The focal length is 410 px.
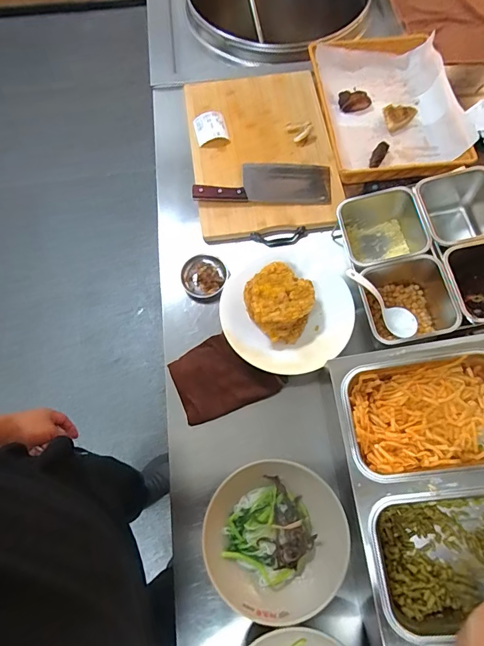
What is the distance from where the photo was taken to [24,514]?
1.190 feet

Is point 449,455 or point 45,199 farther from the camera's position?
point 45,199

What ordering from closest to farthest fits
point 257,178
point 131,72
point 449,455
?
1. point 449,455
2. point 257,178
3. point 131,72

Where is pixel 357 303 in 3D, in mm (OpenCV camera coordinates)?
(227, -37, 797)

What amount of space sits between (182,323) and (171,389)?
13.1 cm

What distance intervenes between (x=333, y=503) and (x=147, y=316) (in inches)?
46.13

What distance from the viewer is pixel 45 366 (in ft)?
5.331

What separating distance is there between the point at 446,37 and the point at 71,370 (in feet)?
5.170

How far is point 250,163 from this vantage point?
0.878 meters

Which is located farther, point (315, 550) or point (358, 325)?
point (358, 325)

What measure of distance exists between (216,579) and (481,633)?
0.349 metres

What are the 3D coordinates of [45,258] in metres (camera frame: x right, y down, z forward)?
(-0.867, -0.283, 1.801)

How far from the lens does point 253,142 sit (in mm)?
882

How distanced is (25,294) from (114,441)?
75.5 cm

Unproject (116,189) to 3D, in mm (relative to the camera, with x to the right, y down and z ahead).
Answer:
(-575, -611, 1863)

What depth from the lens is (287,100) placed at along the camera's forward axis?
0.895m

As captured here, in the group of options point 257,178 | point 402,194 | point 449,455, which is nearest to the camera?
point 449,455

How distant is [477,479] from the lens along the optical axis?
1.797 feet

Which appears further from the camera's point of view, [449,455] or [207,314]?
[207,314]

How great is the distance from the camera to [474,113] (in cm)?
87.0

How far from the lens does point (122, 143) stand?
186.2 cm

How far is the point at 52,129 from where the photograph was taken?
2.011 m

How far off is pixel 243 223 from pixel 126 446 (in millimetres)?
1016
